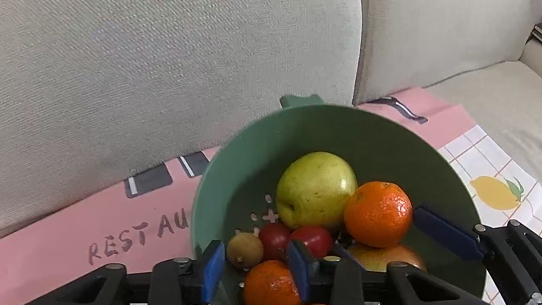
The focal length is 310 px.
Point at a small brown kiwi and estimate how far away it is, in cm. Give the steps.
Position in the image: (245, 249)
Opposite edges: (234, 235), (254, 266)
Size in the image = √((254 − 234)² + (266 − 235)²) = 37 px
Physical size ≈ 2.5 cm
Depth = focal length × physical size ÷ size in the image = 310 × 2.5 ÷ 37 = 20.9 cm
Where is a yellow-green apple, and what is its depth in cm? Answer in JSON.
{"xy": [314, 189], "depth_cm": 20.9}
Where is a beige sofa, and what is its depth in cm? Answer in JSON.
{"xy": [130, 22], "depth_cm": 21.0}
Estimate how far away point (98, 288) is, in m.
0.083
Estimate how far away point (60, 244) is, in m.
0.226
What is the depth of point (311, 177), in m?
0.212
